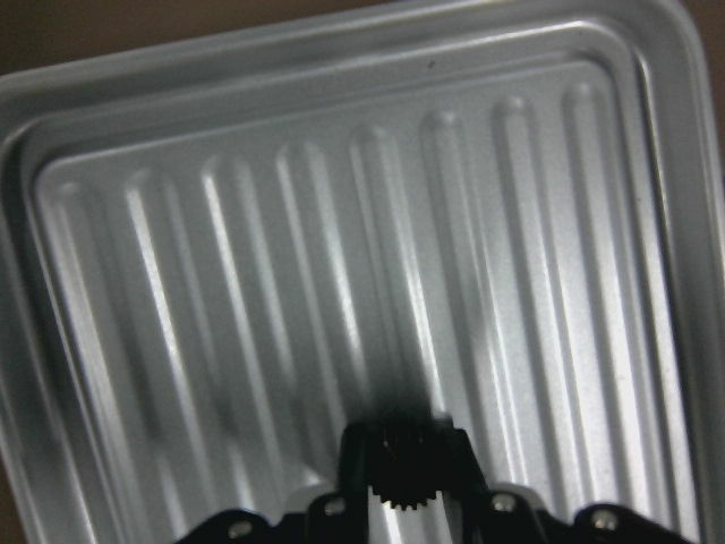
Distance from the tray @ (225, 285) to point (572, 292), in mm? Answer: 101
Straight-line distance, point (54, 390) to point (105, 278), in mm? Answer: 35
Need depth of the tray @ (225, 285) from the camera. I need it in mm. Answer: 148
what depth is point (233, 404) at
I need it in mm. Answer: 152
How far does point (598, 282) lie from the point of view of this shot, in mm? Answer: 156
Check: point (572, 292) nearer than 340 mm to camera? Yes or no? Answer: yes
